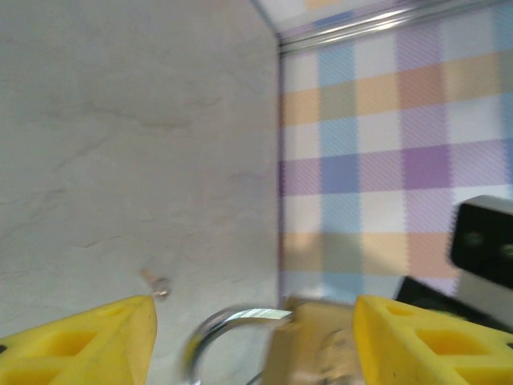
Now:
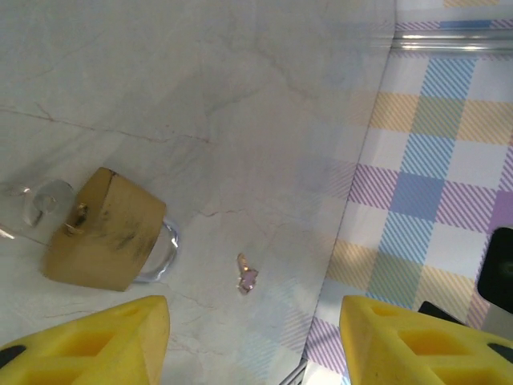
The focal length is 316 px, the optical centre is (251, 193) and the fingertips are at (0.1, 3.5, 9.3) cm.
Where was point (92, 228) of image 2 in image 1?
out of view
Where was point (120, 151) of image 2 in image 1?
out of view
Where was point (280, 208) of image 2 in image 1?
[179, 222]
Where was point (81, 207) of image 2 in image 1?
out of view
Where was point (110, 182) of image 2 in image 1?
out of view
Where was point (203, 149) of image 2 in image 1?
[59, 197]
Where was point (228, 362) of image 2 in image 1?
[168, 363]
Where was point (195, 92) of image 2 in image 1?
[34, 160]
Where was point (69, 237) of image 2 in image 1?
out of view
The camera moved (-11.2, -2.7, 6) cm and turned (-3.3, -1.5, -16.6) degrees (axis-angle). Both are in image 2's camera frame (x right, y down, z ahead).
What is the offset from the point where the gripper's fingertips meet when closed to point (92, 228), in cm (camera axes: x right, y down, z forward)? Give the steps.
In image 1: out of view, so can't triangulate
Depth ≈ 12.2 cm
Right of the camera = (x - centre x) · depth / focal length = (92 - 251) · 12.2 / 316 = -6.1 cm
Down from the camera = (y - centre y) · depth / focal length = (228 - 193) · 12.2 / 316 = 1.4 cm
Offset = (right, down, depth) - fingertips = (-6.1, 1.4, 12.2) - (0.1, 3.5, 9.3) = (-6.2, -2.1, 2.9) cm
Between the fingers? no
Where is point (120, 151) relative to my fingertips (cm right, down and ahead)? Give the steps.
In image 1: out of view, so can't triangulate
Depth ≈ 14.6 cm
Right of the camera = (x - centre x) · depth / focal length = (120 - 251) · 14.6 / 316 = -6.1 cm
Down from the camera = (y - centre y) · depth / focal length = (151 - 193) · 14.6 / 316 = -1.9 cm
Offset = (right, down, depth) - fingertips = (-6.1, -1.9, 14.6) - (0.1, 3.5, 9.3) = (-6.2, -5.4, 5.3) cm
Between the fingers? no
